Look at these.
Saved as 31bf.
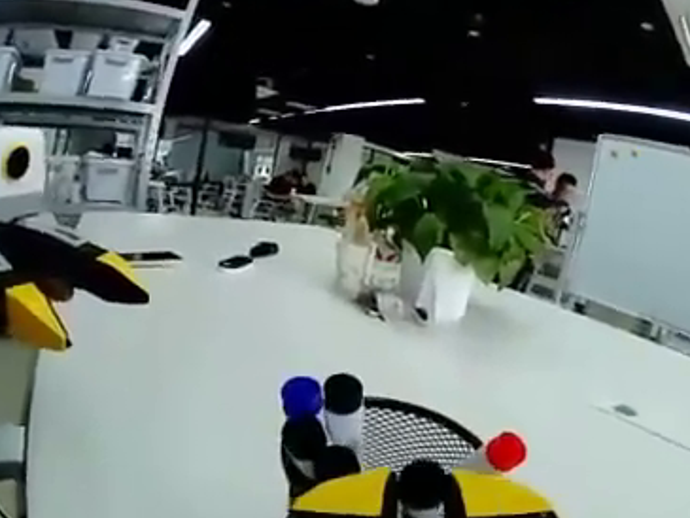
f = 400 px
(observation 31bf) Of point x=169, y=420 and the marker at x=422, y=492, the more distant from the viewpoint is point x=169, y=420.
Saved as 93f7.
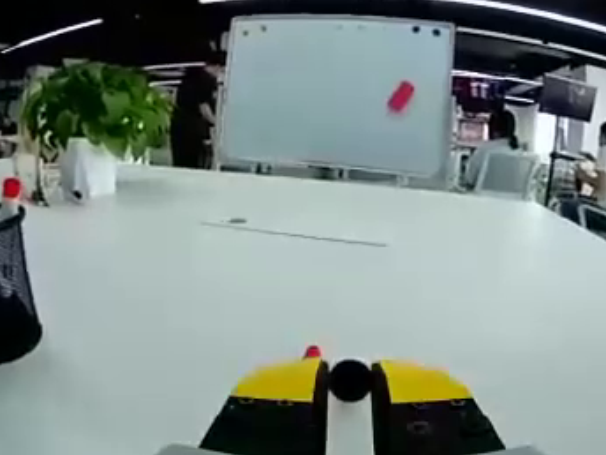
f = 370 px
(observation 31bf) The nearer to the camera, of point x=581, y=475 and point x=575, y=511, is point x=575, y=511.
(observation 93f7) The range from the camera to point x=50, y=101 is 24 in.
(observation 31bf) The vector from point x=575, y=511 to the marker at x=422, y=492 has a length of 9 in.
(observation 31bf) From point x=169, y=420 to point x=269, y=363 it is 6 in.
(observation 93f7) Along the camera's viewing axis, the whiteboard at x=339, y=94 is 52 in out.
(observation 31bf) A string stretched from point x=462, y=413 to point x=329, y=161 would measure 216 in.
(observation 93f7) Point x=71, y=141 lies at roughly 25 in from the camera.
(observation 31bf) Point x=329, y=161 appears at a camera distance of 221 in.
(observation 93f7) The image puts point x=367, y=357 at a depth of 10 in.
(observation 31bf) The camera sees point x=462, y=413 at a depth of 15 in.
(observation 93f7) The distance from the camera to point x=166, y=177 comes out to 43 in.
